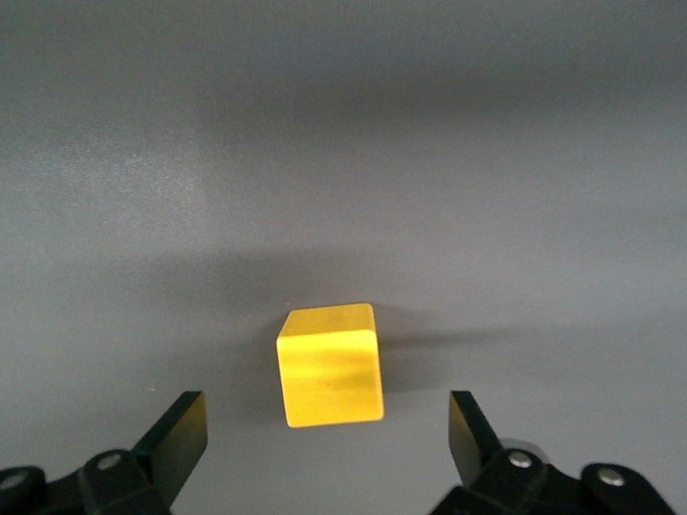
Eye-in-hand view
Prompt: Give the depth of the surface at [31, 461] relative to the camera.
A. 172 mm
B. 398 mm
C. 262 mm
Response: C

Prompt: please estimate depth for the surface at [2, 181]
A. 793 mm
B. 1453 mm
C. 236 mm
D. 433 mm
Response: C

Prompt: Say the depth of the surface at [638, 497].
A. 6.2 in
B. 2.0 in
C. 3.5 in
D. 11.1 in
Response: C

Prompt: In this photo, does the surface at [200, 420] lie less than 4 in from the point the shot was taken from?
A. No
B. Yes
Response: A

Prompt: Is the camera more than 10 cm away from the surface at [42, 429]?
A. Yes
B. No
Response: A

